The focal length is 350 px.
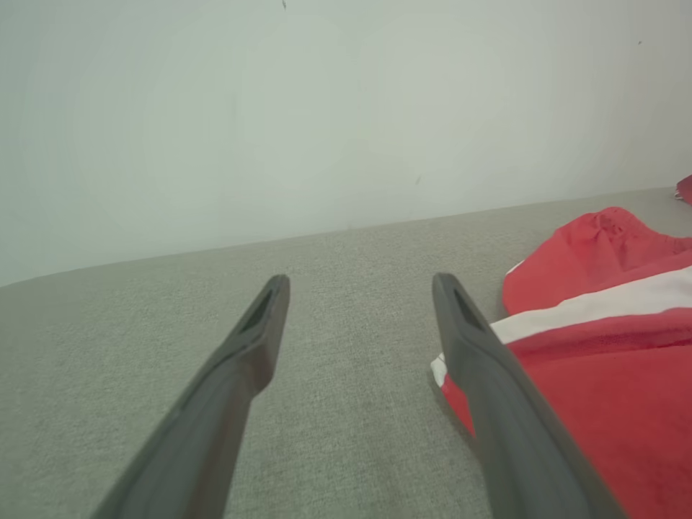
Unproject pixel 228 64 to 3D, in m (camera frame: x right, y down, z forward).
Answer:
(-0.155, -0.259, 0.477)

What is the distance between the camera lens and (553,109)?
590 millimetres

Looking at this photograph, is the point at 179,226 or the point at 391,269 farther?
the point at 179,226

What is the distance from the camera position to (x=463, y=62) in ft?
1.747

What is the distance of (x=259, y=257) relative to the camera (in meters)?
0.368

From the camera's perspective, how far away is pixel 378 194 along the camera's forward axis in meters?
0.599

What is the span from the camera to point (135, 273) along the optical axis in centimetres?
36.4

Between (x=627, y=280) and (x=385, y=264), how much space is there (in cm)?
19.2

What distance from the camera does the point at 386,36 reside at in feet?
1.637

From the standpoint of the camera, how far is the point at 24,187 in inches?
18.90

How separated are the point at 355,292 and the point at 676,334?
0.697ft

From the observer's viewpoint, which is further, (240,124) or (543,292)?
(240,124)

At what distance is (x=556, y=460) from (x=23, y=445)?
0.903 feet

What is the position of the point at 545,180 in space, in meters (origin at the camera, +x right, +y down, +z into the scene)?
(0.372, -0.148, 0.647)

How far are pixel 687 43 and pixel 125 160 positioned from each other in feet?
3.081

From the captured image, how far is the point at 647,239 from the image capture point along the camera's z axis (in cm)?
30.3

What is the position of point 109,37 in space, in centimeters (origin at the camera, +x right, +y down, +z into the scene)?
(-29.0, -27.3, 43.6)

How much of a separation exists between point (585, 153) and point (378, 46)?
1.418ft

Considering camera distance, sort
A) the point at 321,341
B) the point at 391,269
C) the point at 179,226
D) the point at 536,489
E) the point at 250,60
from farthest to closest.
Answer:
the point at 179,226, the point at 250,60, the point at 391,269, the point at 321,341, the point at 536,489

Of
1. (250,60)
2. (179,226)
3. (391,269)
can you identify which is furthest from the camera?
(179,226)

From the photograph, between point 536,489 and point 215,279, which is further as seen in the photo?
point 215,279

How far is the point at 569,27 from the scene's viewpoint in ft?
1.765

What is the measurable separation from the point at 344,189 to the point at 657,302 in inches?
17.54
